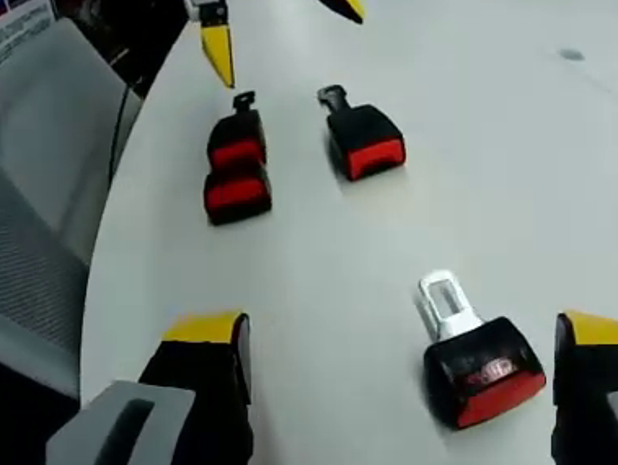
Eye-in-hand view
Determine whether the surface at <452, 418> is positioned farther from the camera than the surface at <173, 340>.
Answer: Yes
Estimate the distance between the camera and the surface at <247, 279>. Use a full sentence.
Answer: The distance from the camera to the surface at <247, 279> is 22.8 centimetres.
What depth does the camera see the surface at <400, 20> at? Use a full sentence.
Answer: The surface at <400, 20> sits 47.8 centimetres from the camera.
